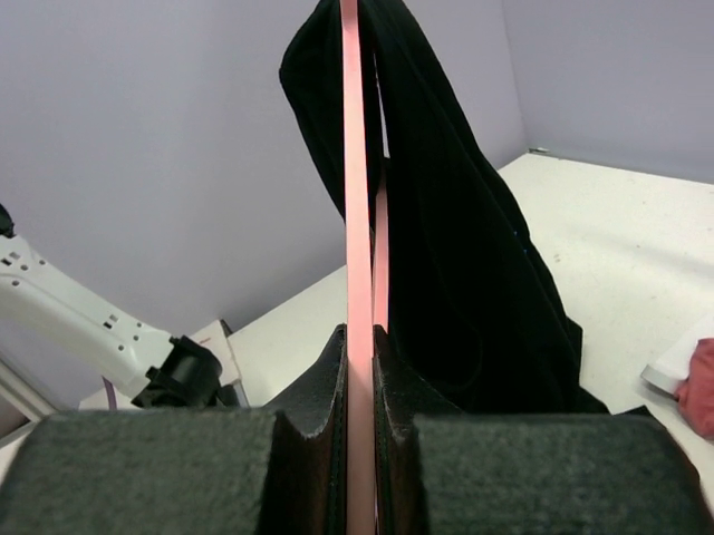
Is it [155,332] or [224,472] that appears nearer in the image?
[224,472]

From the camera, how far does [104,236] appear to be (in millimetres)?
670

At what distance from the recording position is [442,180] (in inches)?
8.95

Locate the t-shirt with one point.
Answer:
[469,268]

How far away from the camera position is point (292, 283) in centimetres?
83.3

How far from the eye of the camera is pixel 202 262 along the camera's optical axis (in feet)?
2.46

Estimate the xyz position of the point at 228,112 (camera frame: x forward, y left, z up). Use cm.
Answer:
(68.3, 21.5, 25.4)

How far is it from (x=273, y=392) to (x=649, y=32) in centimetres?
73.5

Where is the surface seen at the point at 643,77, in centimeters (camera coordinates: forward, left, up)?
(65.9, -42.2, 30.0)

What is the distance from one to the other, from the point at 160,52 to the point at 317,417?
0.70m

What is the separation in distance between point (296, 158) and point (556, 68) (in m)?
0.50

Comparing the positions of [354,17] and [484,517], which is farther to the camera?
[354,17]

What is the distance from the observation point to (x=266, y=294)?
0.82 metres

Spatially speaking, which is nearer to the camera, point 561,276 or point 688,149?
point 561,276

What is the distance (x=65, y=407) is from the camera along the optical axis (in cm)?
73.4

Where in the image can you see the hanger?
(353, 167)

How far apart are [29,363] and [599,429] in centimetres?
86.5

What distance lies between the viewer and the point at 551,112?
85.4 cm

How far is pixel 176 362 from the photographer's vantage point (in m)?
0.46
